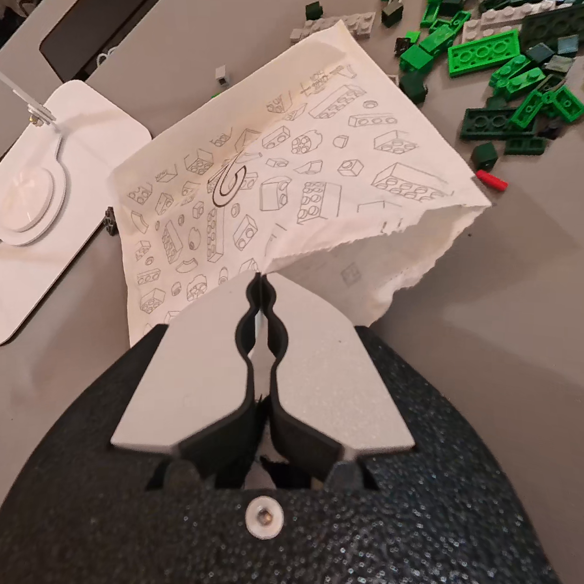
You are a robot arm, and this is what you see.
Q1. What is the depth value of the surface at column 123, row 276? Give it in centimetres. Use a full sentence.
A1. From where the picture was taken, the surface at column 123, row 276 is about 22 centimetres away.

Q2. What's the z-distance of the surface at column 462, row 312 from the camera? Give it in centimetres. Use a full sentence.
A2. Seen from the camera, the surface at column 462, row 312 lies at a depth of 16 centimetres.

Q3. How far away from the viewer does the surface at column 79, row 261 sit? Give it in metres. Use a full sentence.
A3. Looking through the camera, the surface at column 79, row 261 is about 0.24 metres away.

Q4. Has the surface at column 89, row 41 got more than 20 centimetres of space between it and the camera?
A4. Yes.

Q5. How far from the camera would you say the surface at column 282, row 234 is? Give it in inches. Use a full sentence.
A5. The estimated depth of the surface at column 282, row 234 from the camera is 6 inches.

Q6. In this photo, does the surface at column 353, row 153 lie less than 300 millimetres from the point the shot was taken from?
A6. Yes.

